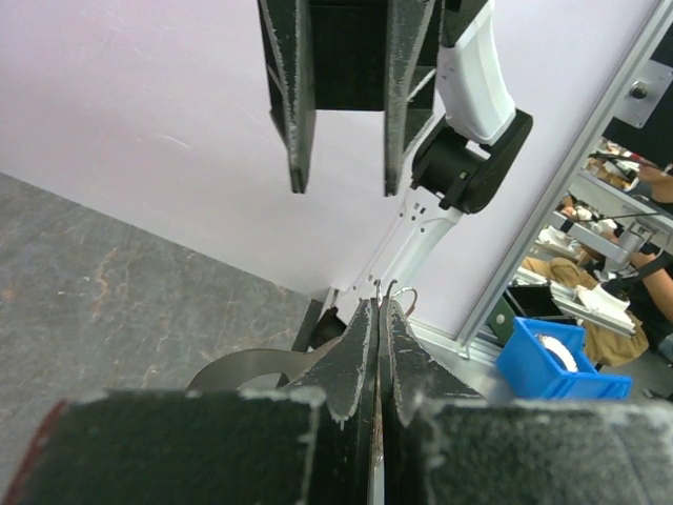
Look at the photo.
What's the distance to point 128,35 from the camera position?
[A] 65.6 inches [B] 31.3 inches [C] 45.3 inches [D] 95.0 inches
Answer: B
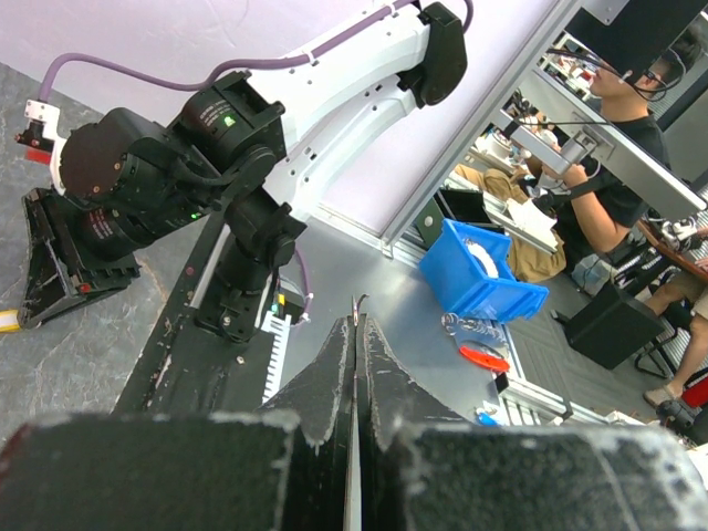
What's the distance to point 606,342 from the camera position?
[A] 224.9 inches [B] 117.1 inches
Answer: B
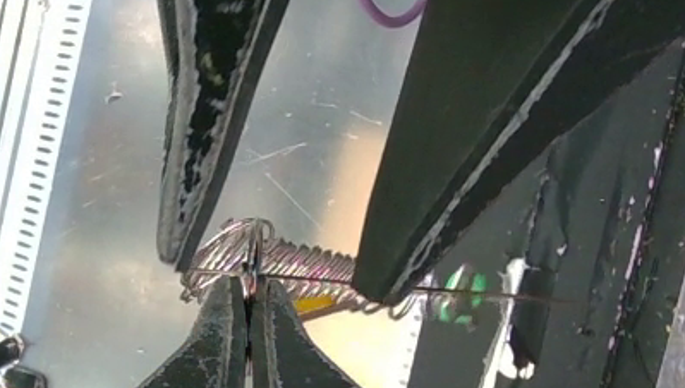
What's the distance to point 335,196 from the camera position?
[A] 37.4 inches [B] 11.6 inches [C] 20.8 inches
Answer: C
